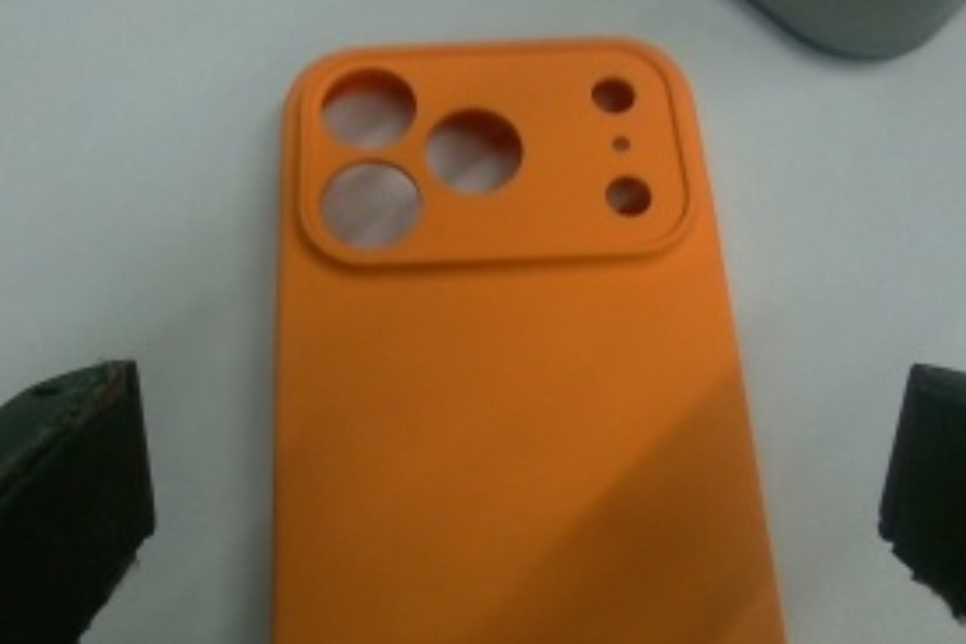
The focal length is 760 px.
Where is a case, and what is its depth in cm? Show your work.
Location: (530, 428)
Edges: (274, 399), (743, 399)
Size in pixels = 743 - 274 = 469 px
Real size: about 7.5 cm
Depth = focal length * real size / size in pixels = 760 * 7.5 / 469 = 12.2 cm
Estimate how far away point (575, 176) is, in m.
0.131
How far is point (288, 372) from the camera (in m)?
0.123
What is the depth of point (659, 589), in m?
0.113
